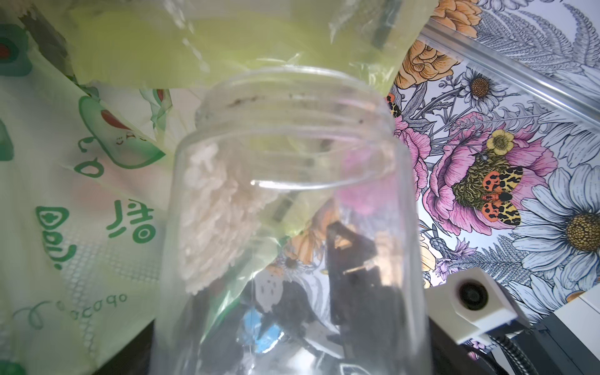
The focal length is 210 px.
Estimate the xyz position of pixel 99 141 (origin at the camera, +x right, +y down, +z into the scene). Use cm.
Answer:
(-13.7, -2.7, 14.9)

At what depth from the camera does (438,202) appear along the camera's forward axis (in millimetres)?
672

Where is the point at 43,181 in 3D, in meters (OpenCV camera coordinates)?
(-0.143, 0.000, 0.120)

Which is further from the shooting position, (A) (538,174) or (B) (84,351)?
(A) (538,174)

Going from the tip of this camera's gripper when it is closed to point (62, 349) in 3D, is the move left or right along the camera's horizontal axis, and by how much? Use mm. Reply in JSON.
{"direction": "left", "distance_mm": 91}

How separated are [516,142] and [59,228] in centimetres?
88.4

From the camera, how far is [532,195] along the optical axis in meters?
0.584

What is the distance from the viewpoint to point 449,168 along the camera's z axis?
648mm

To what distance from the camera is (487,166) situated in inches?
24.05

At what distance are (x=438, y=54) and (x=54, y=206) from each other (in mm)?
833

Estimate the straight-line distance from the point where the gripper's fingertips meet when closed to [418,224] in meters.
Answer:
0.746

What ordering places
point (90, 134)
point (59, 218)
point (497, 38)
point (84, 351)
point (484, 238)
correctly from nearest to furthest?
point (84, 351)
point (59, 218)
point (90, 134)
point (497, 38)
point (484, 238)

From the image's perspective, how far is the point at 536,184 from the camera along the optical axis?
57.7cm

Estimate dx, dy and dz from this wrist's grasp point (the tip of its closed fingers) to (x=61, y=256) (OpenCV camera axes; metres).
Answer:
(-0.116, -0.015, 0.010)

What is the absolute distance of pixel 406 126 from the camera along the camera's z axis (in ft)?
2.219

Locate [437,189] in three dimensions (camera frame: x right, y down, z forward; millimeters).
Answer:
(458, 24, 667)

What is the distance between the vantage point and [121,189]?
138 millimetres

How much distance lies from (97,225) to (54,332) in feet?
0.174

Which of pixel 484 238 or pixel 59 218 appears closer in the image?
pixel 59 218

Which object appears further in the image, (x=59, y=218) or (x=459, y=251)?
(x=459, y=251)

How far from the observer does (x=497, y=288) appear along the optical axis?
165 millimetres

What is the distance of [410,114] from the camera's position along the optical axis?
66.7 centimetres

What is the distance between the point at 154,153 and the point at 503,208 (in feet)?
2.808

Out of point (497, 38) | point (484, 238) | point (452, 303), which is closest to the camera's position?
point (452, 303)

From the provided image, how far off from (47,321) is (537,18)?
721 mm

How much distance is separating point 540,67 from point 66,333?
2.809 feet

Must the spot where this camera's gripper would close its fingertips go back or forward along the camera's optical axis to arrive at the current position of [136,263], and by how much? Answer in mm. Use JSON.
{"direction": "forward", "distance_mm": 26}
